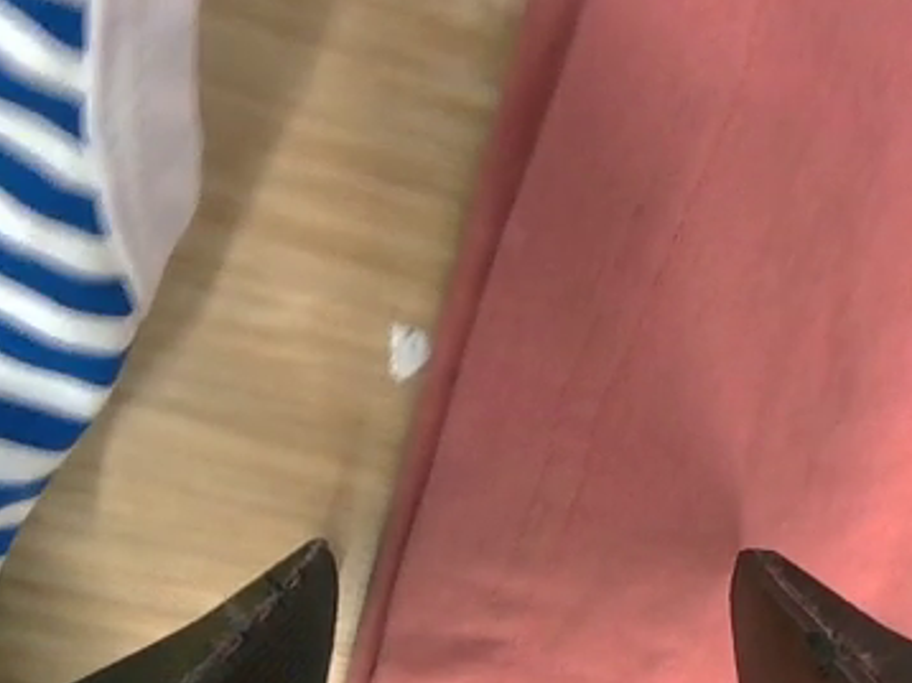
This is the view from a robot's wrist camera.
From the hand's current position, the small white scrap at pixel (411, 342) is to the left.
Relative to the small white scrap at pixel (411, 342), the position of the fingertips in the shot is lower.
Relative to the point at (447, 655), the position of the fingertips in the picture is higher.
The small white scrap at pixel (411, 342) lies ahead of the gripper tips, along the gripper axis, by 18 millimetres.
